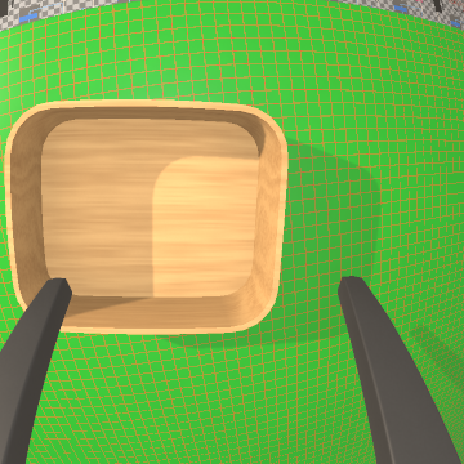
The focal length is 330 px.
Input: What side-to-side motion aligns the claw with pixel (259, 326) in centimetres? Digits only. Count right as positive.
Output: 3.6
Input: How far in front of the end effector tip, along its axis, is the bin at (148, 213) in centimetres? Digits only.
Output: 12.4
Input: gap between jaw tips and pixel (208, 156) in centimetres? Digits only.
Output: 15.5
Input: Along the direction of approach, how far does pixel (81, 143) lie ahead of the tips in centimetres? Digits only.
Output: 14.4
